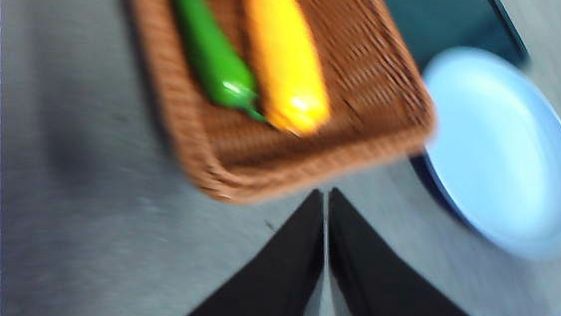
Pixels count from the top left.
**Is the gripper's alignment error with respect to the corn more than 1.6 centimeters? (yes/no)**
yes

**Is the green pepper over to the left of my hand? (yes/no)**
yes

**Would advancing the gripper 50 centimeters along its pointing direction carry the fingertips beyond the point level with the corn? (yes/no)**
yes

